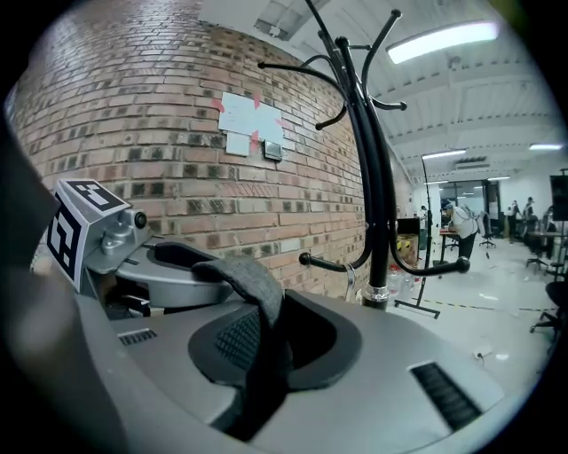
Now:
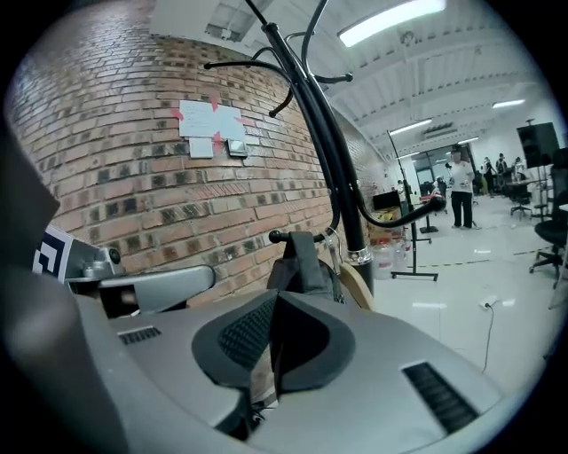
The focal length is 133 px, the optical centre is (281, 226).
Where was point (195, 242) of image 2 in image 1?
[216, 237]
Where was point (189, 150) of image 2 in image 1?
[226, 144]
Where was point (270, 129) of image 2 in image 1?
[307, 136]
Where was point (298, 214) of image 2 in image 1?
[319, 226]
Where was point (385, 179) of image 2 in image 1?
[409, 204]
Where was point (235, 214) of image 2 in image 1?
[259, 216]
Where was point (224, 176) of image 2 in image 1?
[256, 176]
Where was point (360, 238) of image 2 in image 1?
[384, 275]
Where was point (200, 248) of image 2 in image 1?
[219, 244]
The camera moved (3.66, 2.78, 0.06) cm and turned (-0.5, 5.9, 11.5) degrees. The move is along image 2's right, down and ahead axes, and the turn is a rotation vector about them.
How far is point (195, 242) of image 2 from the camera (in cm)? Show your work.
In image 1: (216, 237)
Lens distortion: too large to triangulate
Estimated depth ≈ 40.8 cm
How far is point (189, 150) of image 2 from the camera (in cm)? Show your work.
In image 1: (226, 144)
Lens distortion: too large to triangulate
Estimated depth ≈ 40.5 cm
